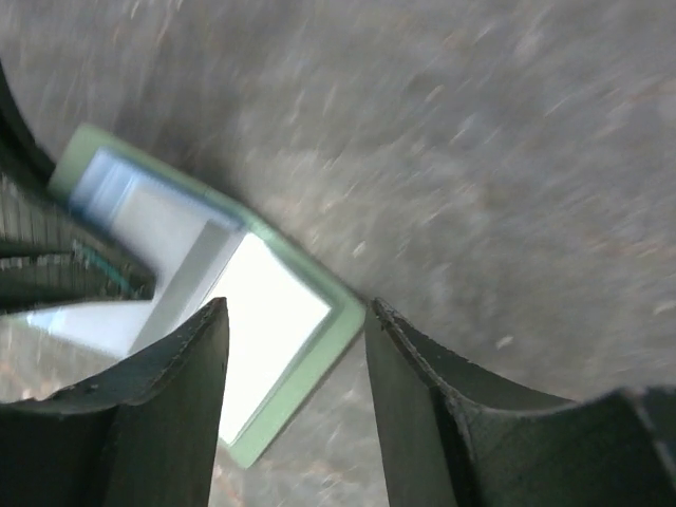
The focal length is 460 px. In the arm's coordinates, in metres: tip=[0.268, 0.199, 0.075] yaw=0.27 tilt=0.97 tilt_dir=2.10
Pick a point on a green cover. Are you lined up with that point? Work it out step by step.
Green cover: pixel (324, 348)
Going straight down, the gripper lands at: (348, 295)
Error right in the picture ~ -0.011 m
Error up in the picture ~ -0.025 m
Picture right, in the arm's axes = (cos(yaw), sin(yaw)) = (cos(0.27), sin(0.27)) = (0.964, 0.267)
Picture up, in the arm's axes = (-sin(yaw), cos(yaw)) = (-0.267, 0.964)
Move = error right * picture right + error up * picture up = -0.011 * (0.964, 0.267) + (-0.025) * (-0.267, 0.964) = (-0.004, -0.027) m
Goal = tip + move = (0.268, 0.199) + (-0.004, -0.027) = (0.264, 0.172) m
Length of the move = sqrt((-0.004)**2 + (-0.027)**2) = 0.027 m
Lined up (within 0.02 m)? 0.027 >= 0.02, so no
